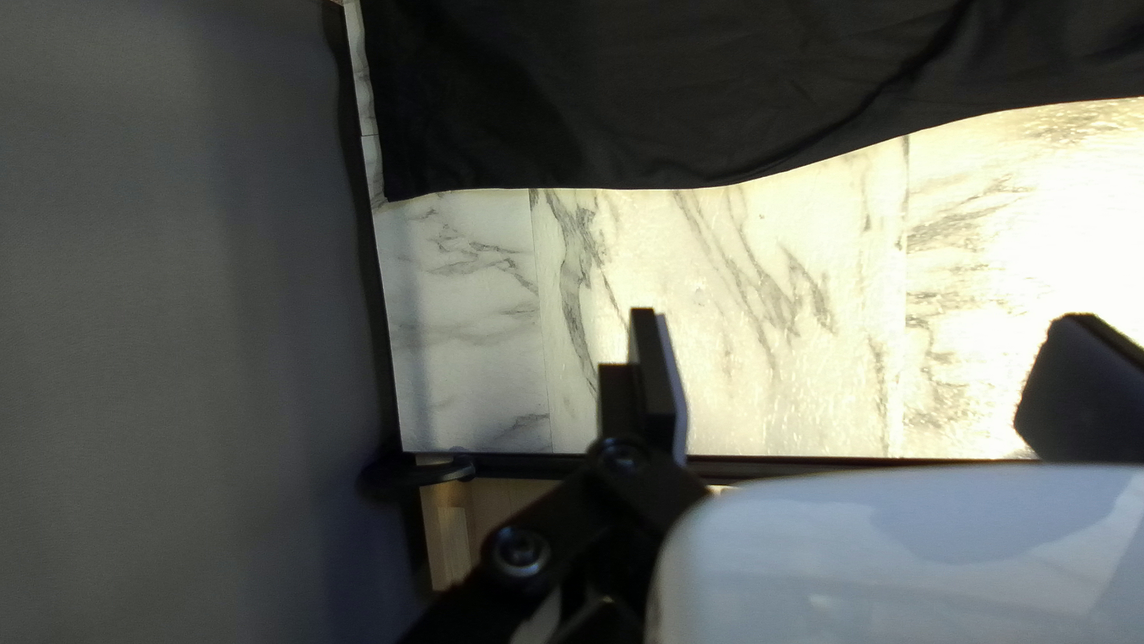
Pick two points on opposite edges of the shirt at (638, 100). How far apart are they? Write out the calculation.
True size ~ 55.9 cm
Endpoints: (375, 100), (1084, 100)
Apparent size = 1084 - 375 = 709 px
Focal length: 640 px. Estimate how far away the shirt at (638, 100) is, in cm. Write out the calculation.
Distance from the camera = focal length * true size / apparent size = 640 * 55.9 / 709 = 50.5 cm
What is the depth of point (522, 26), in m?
0.54
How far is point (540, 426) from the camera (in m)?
0.61
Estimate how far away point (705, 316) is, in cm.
55.6
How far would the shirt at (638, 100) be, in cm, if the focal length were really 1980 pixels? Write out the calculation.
Distance from the camera = focal length * true size / apparent size = 1980 * 55.9 / 709 = 156.1 cm
